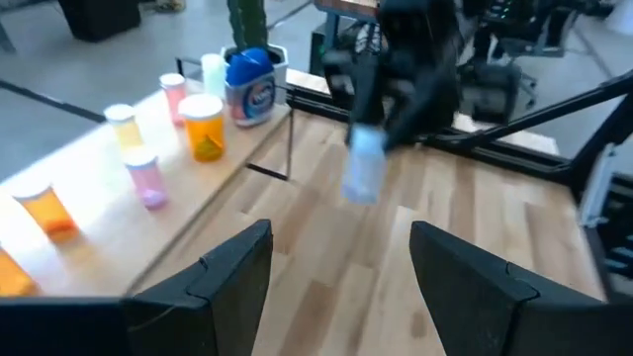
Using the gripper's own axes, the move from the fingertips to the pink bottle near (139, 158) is 17.1 centimetres left, 2.3 centimetres down and 17.7 centimetres forward.
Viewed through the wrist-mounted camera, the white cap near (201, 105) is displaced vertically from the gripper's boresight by 1.4 centimetres up.
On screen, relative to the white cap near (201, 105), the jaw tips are lower.
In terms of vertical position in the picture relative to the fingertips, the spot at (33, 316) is further down.
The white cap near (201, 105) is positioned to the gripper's left.
